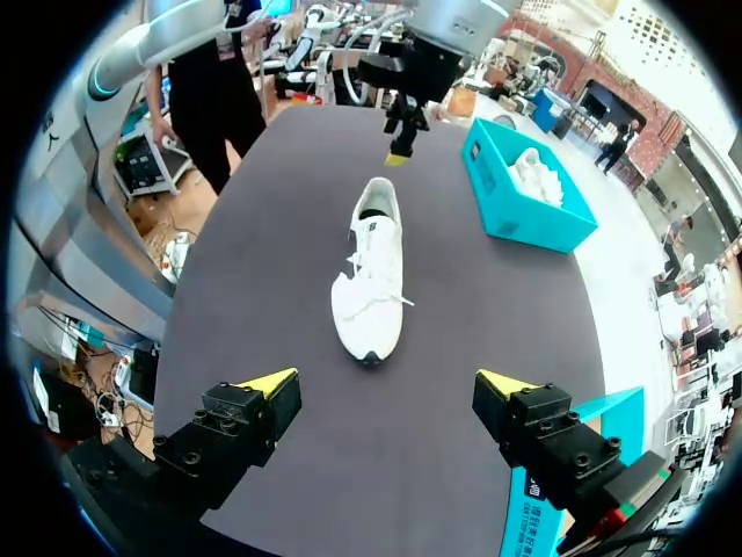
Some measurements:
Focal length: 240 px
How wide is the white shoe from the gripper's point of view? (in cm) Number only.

10.5

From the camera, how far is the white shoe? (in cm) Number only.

33.0

